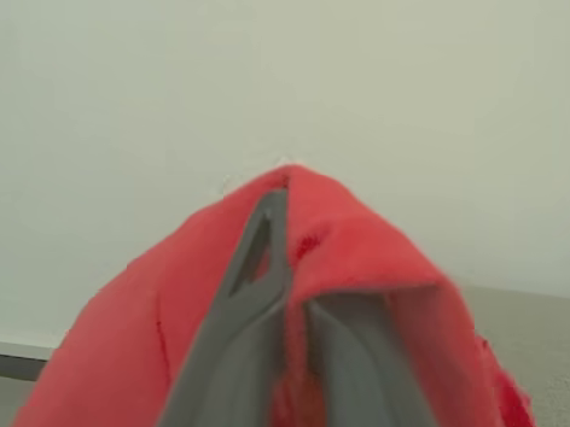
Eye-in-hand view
Relative to the spot at pixel (111, 79), the spot at pixel (53, 269) is further back by 0.11 meters.
The camera depth at the spot at pixel (76, 239) is 0.77 meters.
From the viewpoint of this photo, the spot at pixel (529, 245) is 0.72 meters away.
Looking at the spot at pixel (546, 75) and the spot at pixel (44, 174), what sits nearer the lens is the spot at pixel (546, 75).
The actual distance between the spot at pixel (546, 75) and the spot at pixel (529, 245) is close to 0.21 meters.
The camera is separated from the spot at pixel (548, 251) by 0.72 meters.
